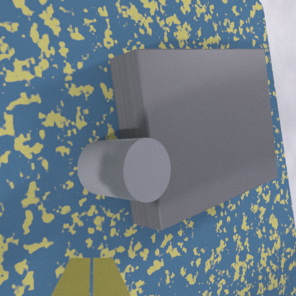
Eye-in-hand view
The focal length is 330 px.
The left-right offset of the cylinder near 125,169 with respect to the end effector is 1.5 cm to the right.
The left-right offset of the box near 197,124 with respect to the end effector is 6.3 cm to the right.
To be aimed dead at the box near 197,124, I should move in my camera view up.
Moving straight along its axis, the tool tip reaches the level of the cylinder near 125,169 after 4.9 cm.
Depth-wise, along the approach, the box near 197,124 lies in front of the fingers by 10.4 cm.
